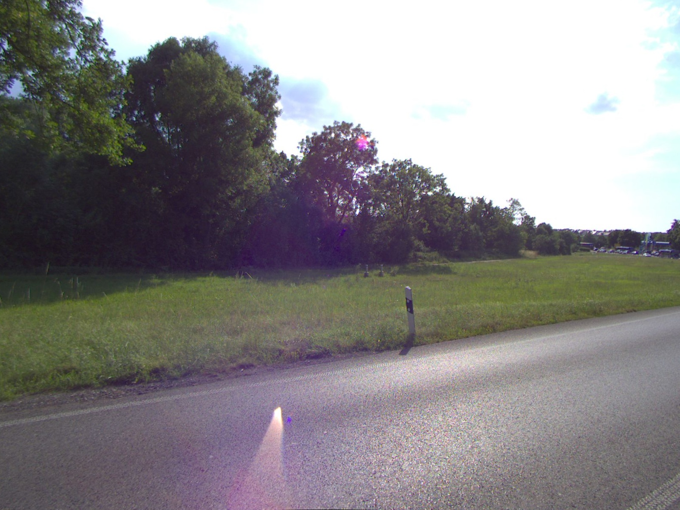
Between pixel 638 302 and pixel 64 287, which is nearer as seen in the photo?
pixel 638 302

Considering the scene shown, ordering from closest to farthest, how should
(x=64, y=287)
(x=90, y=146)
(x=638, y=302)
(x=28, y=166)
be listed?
(x=90, y=146) → (x=638, y=302) → (x=64, y=287) → (x=28, y=166)

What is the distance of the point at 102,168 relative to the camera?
27.1 meters

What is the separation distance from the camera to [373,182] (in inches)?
1967

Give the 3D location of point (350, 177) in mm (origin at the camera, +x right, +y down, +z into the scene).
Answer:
(1143, -7741, 43792)

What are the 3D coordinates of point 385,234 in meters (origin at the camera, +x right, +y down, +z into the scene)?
(6.00, -2.60, 55.08)

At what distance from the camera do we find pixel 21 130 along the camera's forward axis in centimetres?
685

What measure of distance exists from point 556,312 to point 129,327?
10.4 meters

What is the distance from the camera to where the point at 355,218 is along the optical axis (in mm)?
49537

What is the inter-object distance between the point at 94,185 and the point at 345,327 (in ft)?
86.5

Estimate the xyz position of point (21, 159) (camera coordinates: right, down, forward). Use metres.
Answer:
(-17.72, -5.11, 22.98)

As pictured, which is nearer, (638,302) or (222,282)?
(638,302)

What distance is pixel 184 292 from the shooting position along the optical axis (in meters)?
18.1

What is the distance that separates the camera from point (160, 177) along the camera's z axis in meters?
28.9

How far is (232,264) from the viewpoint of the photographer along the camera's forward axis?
2820 centimetres

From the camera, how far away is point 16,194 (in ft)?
76.7

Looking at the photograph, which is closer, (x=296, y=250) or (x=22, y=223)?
(x=22, y=223)

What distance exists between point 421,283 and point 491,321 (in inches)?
644

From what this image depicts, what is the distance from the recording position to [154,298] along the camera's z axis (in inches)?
646

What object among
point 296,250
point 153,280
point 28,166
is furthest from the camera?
point 296,250

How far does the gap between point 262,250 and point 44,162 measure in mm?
16988

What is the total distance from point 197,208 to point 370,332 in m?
30.4

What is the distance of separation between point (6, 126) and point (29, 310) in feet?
26.9
